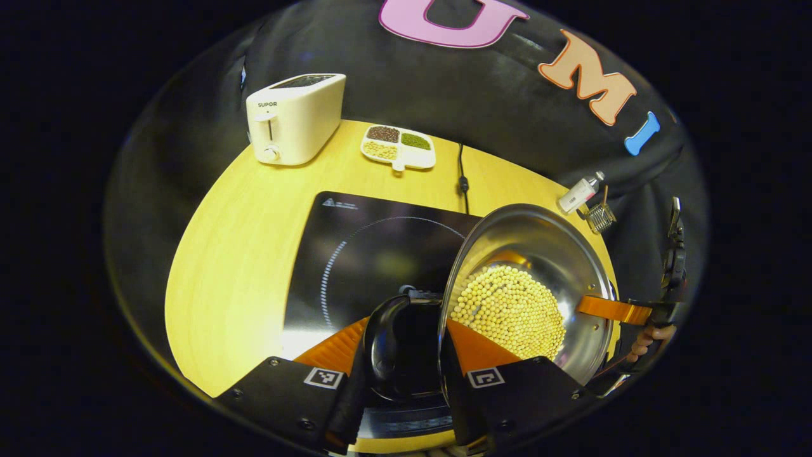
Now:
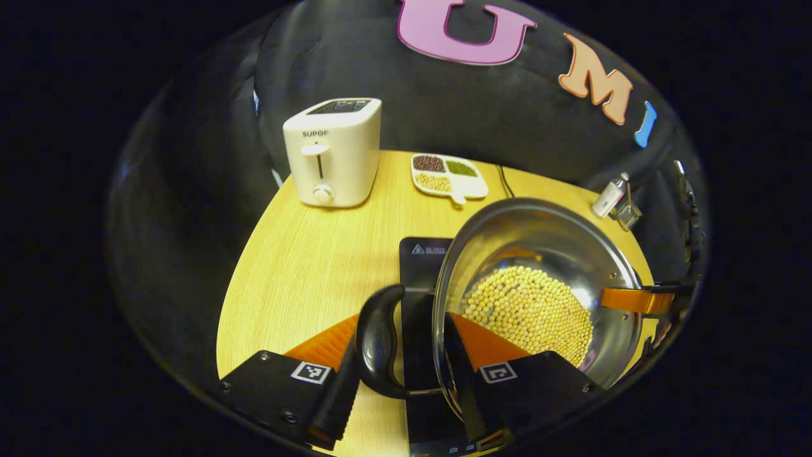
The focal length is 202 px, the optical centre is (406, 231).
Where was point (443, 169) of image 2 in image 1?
[396, 139]
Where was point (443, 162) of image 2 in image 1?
[399, 134]
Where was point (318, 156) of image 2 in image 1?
[268, 122]
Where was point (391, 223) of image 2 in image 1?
[327, 182]
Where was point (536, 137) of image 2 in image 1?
[505, 121]
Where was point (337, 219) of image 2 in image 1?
[282, 176]
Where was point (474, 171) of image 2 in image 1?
[429, 144]
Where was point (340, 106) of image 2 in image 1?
[306, 80]
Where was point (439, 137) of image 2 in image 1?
[404, 111]
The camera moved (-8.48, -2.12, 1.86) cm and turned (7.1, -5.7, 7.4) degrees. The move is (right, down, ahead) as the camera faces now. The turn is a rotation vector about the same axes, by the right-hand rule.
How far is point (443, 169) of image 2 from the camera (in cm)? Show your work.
Match in image 1: (396, 139)
Lens distortion: too large to triangulate
Estimated depth: about 40.5 cm
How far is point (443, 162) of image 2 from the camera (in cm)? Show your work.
Match in image 1: (399, 134)
Lens distortion: too large to triangulate
Estimated depth: about 42.3 cm
